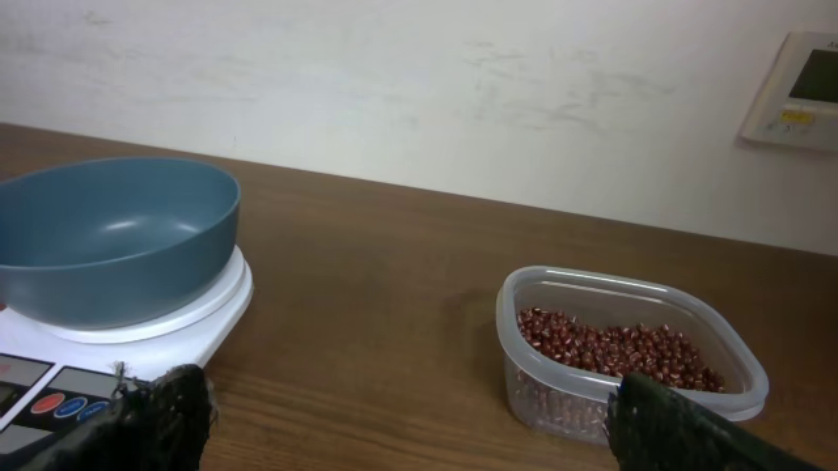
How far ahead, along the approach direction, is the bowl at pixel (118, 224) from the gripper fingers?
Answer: 0.255 meters.
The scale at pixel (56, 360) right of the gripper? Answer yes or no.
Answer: No.
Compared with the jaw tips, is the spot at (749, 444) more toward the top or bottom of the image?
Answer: Bottom.
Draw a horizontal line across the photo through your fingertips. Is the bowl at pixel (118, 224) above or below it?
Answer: Above.
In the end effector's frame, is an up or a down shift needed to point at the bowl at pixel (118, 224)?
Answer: Down.
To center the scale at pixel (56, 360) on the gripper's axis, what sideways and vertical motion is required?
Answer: 0.230 meters to the left, 0.114 meters down.
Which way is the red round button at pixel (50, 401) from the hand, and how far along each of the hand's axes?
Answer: 0.215 meters to the left, 0.121 meters down, 0.111 meters forward.
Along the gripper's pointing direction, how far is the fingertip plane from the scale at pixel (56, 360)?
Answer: 0.138 meters.
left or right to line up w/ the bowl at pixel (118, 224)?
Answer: Left.
